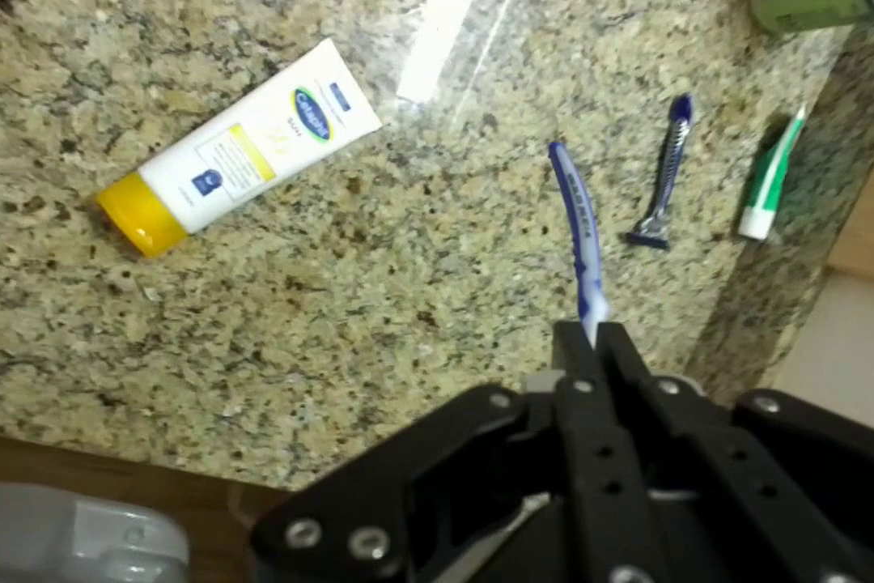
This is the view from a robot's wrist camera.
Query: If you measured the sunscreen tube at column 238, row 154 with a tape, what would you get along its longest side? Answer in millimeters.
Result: 163 mm
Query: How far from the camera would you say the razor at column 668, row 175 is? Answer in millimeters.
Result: 487 mm
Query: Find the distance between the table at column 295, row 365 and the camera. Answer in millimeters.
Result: 420 mm
